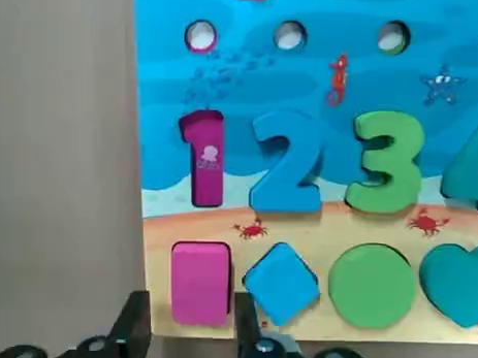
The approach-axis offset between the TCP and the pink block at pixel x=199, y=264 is 0.7 cm.
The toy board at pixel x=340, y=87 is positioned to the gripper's right.
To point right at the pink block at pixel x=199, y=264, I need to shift 0.2 cm to the right and 1.7 cm up.
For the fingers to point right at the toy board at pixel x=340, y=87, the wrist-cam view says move up.
